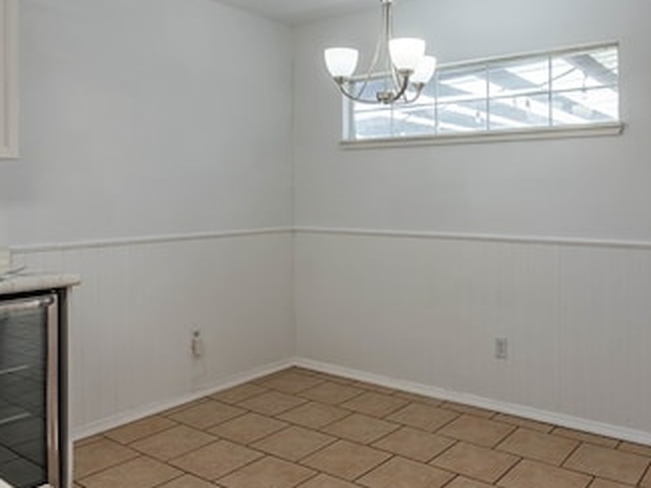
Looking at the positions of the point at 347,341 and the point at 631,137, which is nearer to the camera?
the point at 631,137

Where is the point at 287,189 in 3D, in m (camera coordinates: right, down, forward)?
(-0.26, -0.42, 4.69)

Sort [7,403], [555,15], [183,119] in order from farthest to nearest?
[183,119], [555,15], [7,403]

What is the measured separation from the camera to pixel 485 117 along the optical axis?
3728 mm

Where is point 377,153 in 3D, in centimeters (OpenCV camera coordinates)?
(36, -62, 419)

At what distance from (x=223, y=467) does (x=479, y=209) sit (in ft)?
6.42

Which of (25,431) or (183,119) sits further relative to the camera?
(183,119)

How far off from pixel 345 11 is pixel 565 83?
1.60 metres

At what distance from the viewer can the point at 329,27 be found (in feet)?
14.3

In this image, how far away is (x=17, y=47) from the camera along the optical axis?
2866 millimetres

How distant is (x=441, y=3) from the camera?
3793 millimetres

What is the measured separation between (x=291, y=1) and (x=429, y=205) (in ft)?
5.21

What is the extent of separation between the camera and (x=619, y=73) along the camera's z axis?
123 inches

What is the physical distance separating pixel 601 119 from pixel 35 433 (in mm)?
3052

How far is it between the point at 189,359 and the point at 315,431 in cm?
102

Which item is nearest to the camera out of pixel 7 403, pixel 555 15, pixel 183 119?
pixel 7 403

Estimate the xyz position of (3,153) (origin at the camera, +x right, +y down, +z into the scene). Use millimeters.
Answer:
(-1364, -402, 2852)

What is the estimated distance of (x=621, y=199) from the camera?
317 cm

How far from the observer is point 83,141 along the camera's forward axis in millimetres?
3484

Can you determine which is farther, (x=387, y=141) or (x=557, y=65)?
(x=387, y=141)

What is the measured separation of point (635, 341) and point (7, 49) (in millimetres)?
3279

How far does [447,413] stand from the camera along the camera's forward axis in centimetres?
373

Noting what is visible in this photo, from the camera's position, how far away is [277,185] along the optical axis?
4609 mm
